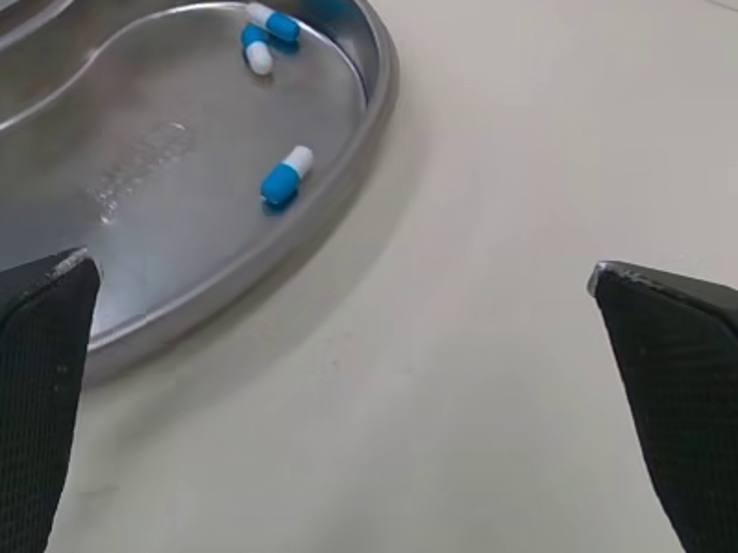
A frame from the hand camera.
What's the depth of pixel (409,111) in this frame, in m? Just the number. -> 0.225
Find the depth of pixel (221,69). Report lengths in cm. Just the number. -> 22.8
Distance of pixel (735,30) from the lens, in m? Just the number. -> 0.263
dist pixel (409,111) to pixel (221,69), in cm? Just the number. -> 6.3
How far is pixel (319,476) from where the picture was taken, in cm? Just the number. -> 15.5
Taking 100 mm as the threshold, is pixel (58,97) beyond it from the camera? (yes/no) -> yes
